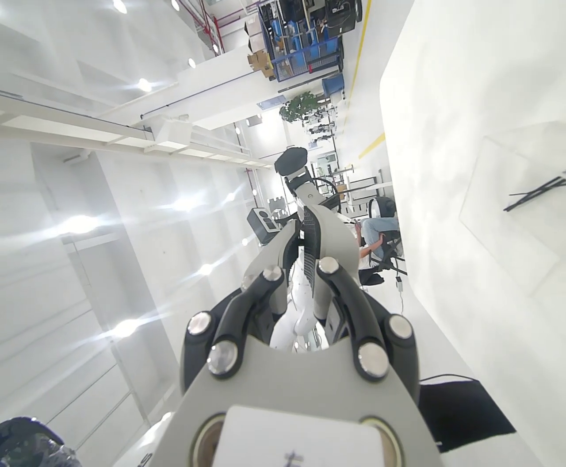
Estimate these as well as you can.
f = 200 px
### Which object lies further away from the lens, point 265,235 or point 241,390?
point 265,235

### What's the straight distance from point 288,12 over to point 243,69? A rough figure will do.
approximately 1.3 m

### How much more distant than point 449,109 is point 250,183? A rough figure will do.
approximately 6.3 m

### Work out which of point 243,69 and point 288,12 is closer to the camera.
point 288,12

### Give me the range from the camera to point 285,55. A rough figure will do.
approximately 3.9 m

